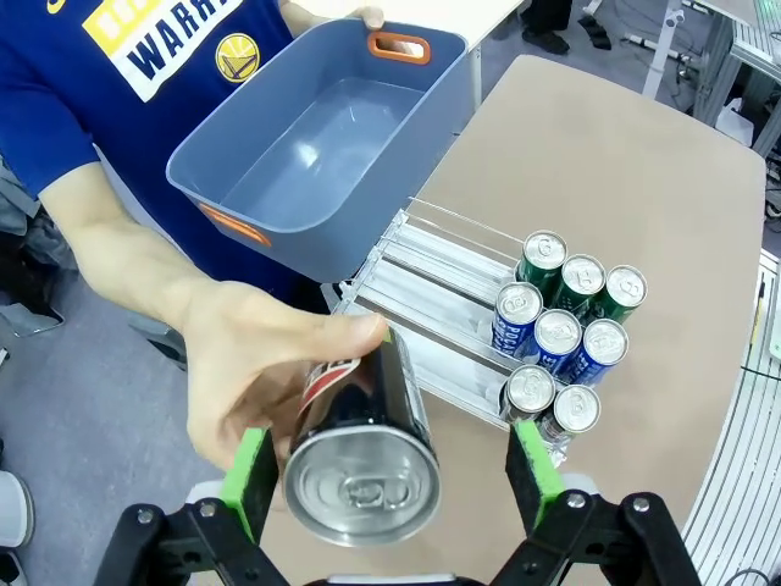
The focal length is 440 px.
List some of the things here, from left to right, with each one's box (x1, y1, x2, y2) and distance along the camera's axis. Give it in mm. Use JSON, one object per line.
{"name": "blue t-shirt", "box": [0, 0, 303, 300], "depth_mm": 368}
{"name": "silver can rack", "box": [336, 200, 522, 430], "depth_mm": 644}
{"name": "blue soda can", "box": [492, 283, 542, 356], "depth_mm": 467}
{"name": "green soda can", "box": [515, 231, 566, 306], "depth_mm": 483}
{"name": "blue soda can", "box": [519, 309, 582, 376], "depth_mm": 445}
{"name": "black shoe", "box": [522, 29, 570, 55], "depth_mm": 2100}
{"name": "green soda can", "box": [552, 254, 605, 320], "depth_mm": 466}
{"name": "blue soda can", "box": [561, 319, 628, 386], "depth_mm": 428}
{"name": "black shoe", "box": [578, 15, 611, 50], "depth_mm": 2062}
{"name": "green soda can", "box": [589, 265, 647, 324], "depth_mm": 450}

